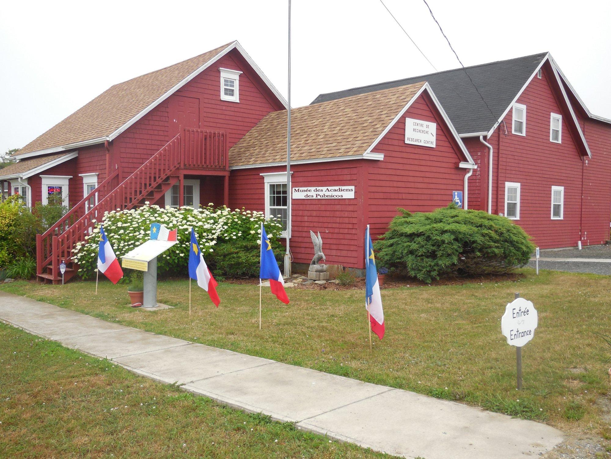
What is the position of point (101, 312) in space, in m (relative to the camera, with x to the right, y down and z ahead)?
(-3.61, 1.47, 9.70)

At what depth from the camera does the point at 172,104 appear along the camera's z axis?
17.7 m

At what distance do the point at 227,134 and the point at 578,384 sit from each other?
45.8 feet

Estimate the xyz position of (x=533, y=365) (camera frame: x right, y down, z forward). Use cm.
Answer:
(260, 155, 625)

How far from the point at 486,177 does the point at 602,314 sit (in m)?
10.9

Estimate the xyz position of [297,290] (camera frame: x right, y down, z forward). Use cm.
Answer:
(-19, 135, 1218)

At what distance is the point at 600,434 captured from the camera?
441 cm

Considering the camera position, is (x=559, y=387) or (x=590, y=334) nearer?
(x=559, y=387)

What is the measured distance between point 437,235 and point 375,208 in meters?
2.01

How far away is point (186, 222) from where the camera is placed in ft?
46.4

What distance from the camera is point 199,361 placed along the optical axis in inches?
261

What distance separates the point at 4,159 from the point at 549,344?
1832 inches

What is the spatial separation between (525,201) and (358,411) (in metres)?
17.6

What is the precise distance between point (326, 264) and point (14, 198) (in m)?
10.4

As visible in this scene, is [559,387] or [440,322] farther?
[440,322]

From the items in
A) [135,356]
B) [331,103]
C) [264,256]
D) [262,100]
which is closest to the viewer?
[135,356]

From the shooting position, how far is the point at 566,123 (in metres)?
22.6

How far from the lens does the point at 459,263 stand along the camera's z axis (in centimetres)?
1285

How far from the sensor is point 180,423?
15.6 ft

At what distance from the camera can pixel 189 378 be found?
5957 mm

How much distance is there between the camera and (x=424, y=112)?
49.4ft

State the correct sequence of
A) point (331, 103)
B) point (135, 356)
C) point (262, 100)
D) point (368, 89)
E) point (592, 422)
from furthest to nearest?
point (368, 89) → point (262, 100) → point (331, 103) → point (135, 356) → point (592, 422)

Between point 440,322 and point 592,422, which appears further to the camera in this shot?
point 440,322
